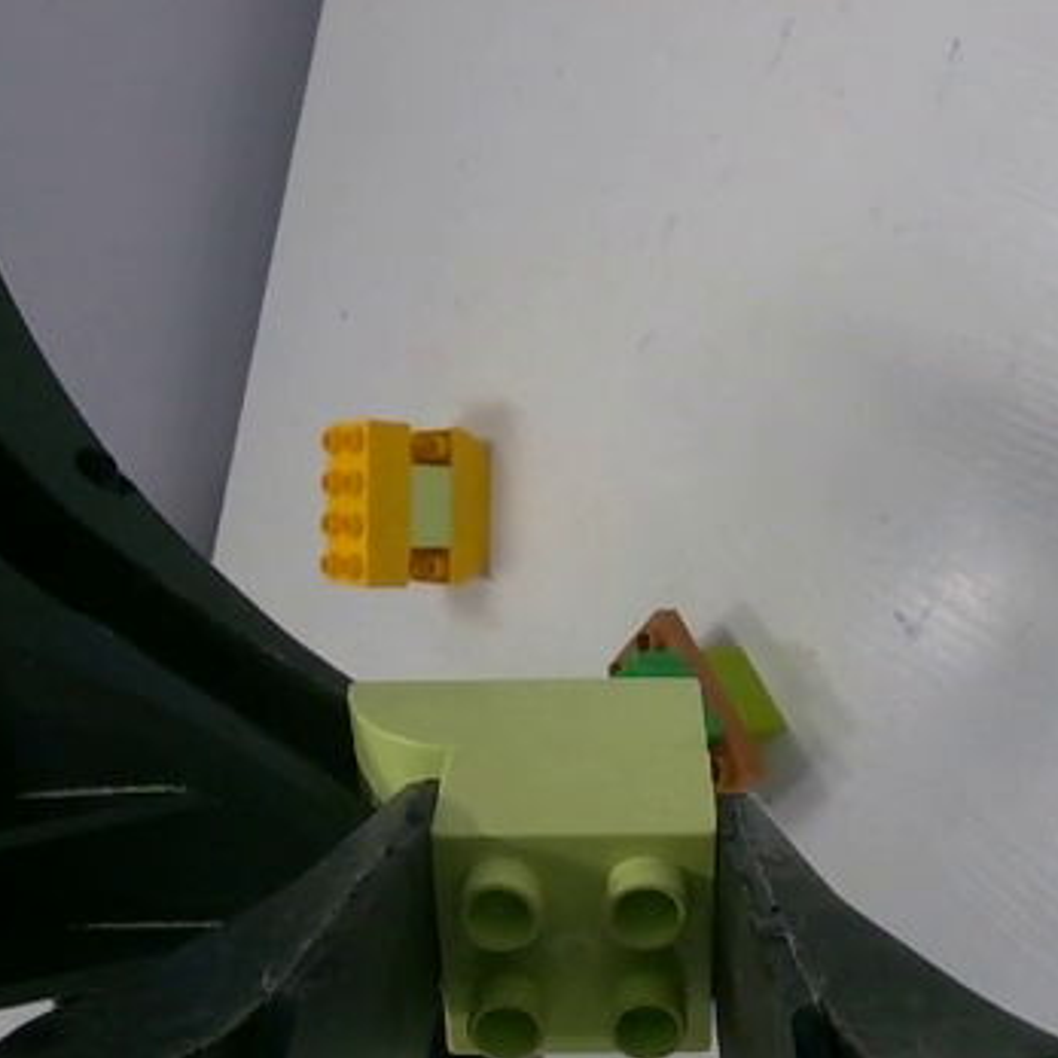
Find the yellow lego at (407, 495) in the image. Is the green brick at (577, 800) to the right or left of it? -> right
What vertical direction in the picture is the green brick at (577, 800) from the yellow lego at (407, 495), up or down? -> down
Tell me whether the green brick at (577, 800) has to head closer to the camera or farther from the camera to reach the yellow lego at (407, 495). -> farther
Given a 10 cm finger opening, is the yellow lego at (407, 495) narrow enough? Yes or no? -> yes
